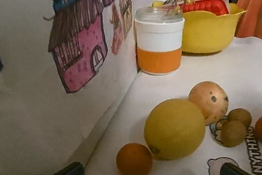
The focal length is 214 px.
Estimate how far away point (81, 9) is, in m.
0.155
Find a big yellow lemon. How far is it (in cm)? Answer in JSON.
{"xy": [174, 133], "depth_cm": 18.5}
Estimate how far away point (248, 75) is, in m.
0.365
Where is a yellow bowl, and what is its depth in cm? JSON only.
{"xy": [208, 30], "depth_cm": 37.9}
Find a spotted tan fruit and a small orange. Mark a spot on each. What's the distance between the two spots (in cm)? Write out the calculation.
Spotted tan fruit: at (208, 101), depth ≈ 23.1 cm
Small orange: at (133, 165), depth ≈ 18.1 cm
Difference across the image ≈ 9.8 cm
Depth difference = 23.1 - 18.1 = 5.0 cm
Total distance = √(difference across the image² + depth difference²) = √(9.8² + 5.0²) = 11.0 cm
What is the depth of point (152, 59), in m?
0.351
